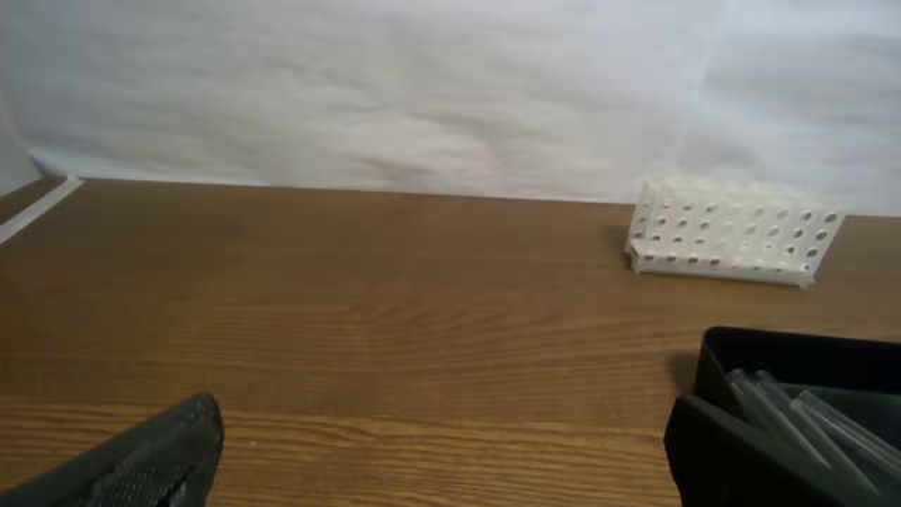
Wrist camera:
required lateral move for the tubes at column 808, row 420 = Right.
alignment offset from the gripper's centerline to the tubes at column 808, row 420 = 243 mm right / 161 mm down.
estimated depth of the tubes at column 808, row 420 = 305 mm.
